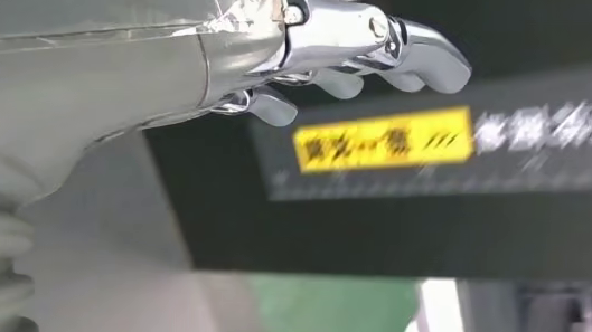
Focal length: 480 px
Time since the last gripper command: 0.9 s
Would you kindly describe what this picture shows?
A metallic robotic hand with silver fingers reaches over a dark surface bearing a grey strip with a yellow label and blurry white characters, with a patch of green near the bottom.
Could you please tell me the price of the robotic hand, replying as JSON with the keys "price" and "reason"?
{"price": null, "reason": "The price of the robotic hand can't be determined from the photo."}
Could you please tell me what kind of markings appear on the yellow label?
The yellow label has dark, blurry characters and a few slanted black strokes near one end.
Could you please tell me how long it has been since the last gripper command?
0.9 s
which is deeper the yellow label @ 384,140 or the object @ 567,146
the yellow label
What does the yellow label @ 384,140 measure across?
2.5 cm
